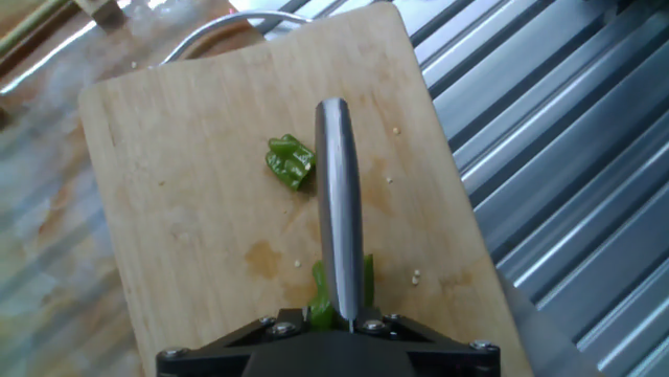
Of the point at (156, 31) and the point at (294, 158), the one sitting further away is the point at (156, 31).
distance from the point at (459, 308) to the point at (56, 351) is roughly 26.7 centimeters
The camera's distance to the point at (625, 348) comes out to 32.8 centimeters.
